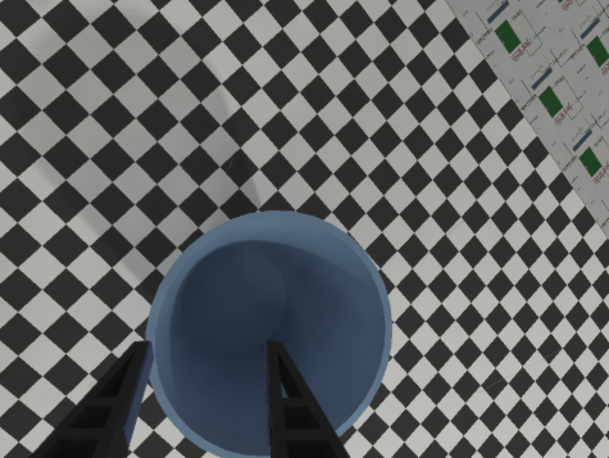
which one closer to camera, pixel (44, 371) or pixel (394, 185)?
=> It looks like pixel (44, 371) is nearer.
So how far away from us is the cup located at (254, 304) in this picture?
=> 21.3 cm or so.
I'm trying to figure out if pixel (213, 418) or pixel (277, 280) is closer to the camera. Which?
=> Pixel (213, 418) is the nearer one.
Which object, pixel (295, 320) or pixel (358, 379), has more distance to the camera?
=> I'd go with pixel (295, 320).
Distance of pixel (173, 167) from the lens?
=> Roughly 20.2 cm.
